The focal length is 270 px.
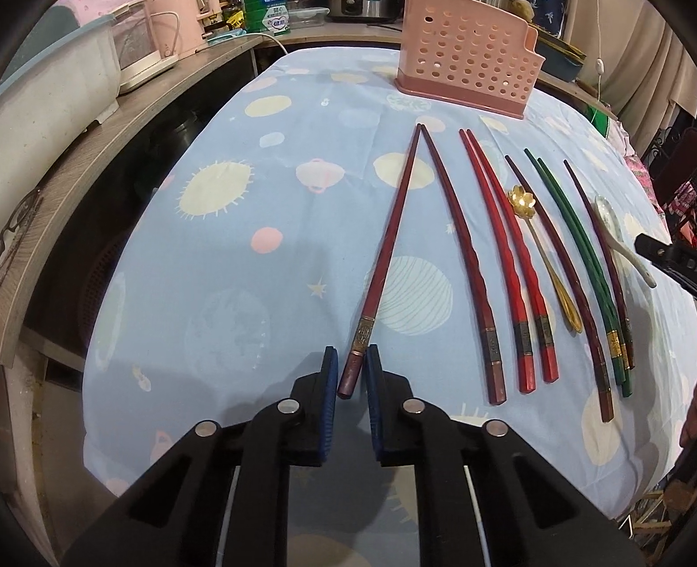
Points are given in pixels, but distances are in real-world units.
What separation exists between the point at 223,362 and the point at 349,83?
0.329 meters

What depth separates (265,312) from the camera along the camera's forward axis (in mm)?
136

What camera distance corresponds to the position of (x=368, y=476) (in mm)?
98

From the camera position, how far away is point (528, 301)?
13.9 cm

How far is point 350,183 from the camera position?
0.593 ft

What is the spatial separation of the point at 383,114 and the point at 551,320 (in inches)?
9.21

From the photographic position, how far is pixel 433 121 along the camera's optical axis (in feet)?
0.757

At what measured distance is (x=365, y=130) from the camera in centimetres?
21.6

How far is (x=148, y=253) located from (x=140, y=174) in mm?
469

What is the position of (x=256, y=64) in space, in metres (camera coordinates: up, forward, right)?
(0.575, 0.516, -0.245)

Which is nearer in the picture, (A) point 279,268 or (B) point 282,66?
(A) point 279,268

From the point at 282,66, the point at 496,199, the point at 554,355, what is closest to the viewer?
the point at 554,355

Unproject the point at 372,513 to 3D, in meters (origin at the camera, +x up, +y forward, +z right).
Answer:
(-0.103, 0.089, 0.011)

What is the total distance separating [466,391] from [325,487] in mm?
80

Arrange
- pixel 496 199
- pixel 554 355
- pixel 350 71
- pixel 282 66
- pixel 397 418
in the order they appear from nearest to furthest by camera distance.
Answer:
pixel 397 418 → pixel 554 355 → pixel 496 199 → pixel 350 71 → pixel 282 66

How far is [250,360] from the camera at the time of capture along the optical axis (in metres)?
0.124

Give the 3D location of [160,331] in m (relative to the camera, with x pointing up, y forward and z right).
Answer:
(-0.028, 0.129, -0.110)

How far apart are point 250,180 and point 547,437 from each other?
10.04 inches

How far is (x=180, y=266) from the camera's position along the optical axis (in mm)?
150

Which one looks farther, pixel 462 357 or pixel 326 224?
pixel 326 224

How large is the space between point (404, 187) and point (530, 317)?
0.395 feet

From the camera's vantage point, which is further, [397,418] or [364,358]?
[364,358]

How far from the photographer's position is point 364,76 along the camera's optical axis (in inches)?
11.36
